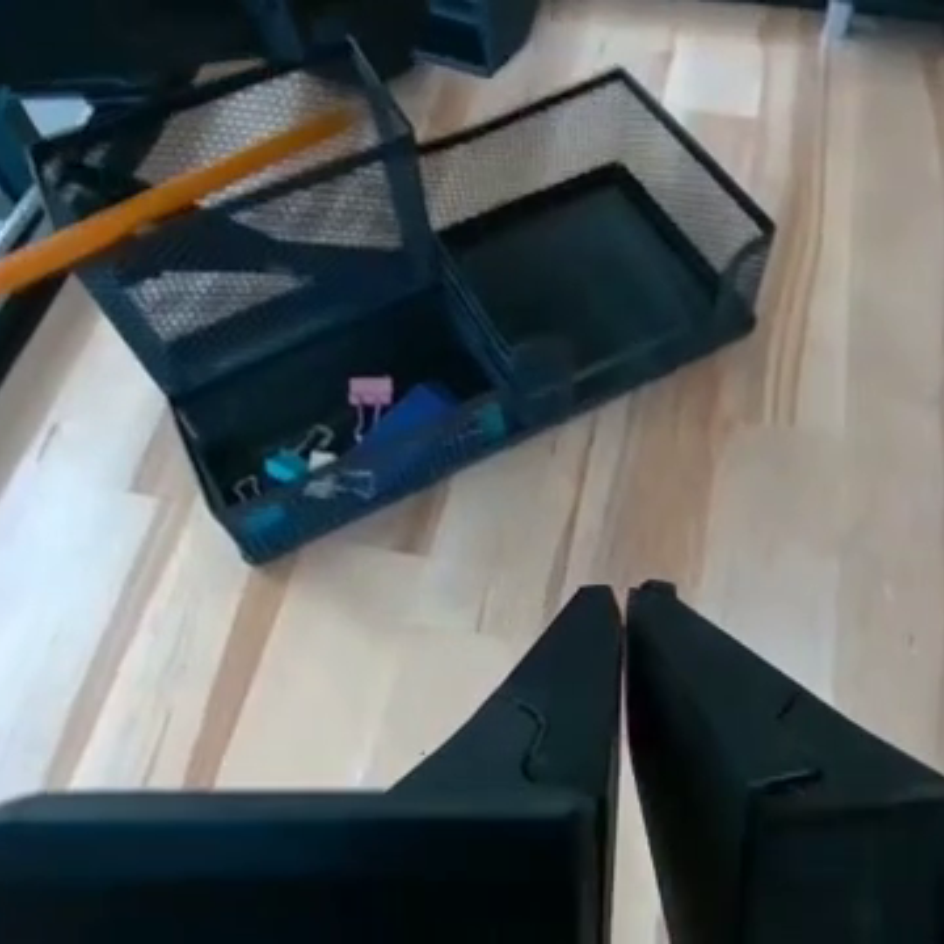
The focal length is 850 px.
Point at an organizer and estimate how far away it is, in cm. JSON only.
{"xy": [512, 266], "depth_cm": 34.0}
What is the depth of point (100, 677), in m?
0.26
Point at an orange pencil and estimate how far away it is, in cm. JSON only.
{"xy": [163, 200], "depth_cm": 24.0}
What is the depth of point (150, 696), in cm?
26.0
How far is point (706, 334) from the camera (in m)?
0.32
